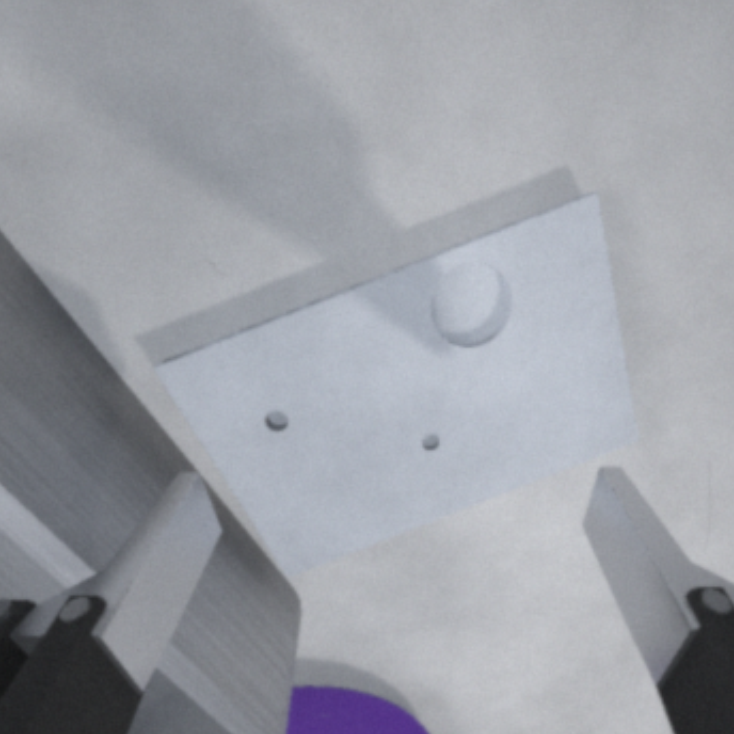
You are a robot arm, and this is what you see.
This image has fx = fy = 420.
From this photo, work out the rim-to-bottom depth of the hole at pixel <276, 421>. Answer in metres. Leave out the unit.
0.006
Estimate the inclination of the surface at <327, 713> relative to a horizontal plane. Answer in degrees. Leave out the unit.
3
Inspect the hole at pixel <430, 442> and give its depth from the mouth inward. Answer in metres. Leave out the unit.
0.004
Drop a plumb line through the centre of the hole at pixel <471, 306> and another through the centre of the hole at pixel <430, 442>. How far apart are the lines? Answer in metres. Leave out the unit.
0.055
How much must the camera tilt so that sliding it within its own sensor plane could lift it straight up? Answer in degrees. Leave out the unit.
74
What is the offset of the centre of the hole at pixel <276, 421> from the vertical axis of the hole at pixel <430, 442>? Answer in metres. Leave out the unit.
0.059
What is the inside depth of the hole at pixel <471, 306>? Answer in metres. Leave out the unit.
0.005
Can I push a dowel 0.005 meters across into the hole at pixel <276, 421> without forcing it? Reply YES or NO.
YES
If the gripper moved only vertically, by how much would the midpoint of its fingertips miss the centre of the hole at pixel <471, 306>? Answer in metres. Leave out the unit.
0.058
